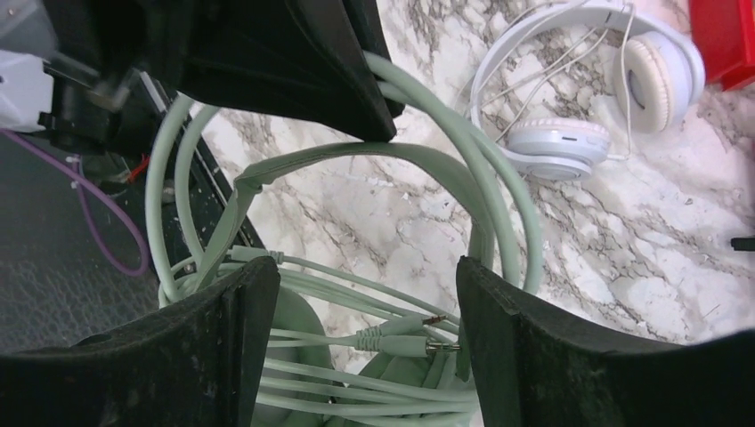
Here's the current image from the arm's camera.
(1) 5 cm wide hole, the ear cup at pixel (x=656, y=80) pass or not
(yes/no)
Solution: no
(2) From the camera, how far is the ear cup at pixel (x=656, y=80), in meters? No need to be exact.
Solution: approximately 0.33 m
